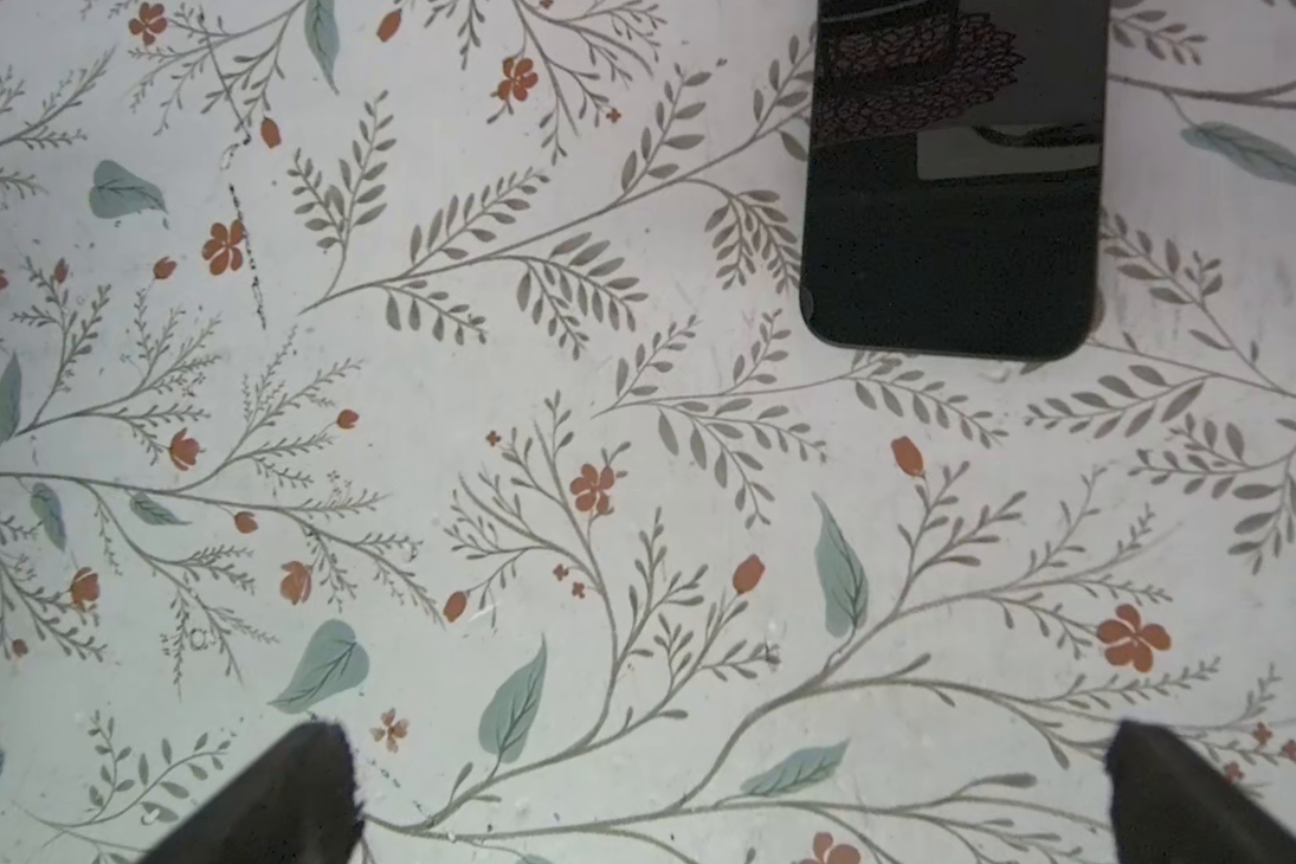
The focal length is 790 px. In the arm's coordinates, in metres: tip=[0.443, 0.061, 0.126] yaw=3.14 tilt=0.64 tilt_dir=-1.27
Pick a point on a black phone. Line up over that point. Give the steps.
Black phone: pixel (958, 47)
Where the gripper would land: (831, 601)
Gap right in the picture ~ 0.036 m
Gap up in the picture ~ 0.131 m
Picture right, in the arm's axes = (cos(yaw), sin(yaw)) = (cos(3.14), sin(3.14)) = (-1.000, 0.002)
Picture up, in the arm's axes = (-sin(yaw), cos(yaw)) = (-0.002, -1.000)
Move = gap right * picture right + gap up * picture up = 0.036 * (-1.000, 0.002) + 0.131 * (-0.002, -1.000) = (-0.036, -0.131) m
Goal = tip + move = (0.443, 0.061) + (-0.036, -0.131) = (0.407, -0.070) m
Distance to move = sqrt((-0.036)**2 + (-0.131)**2) = 0.136 m
Lined up before the move (within 0.02 m)? 0.136 >= 0.02, so no
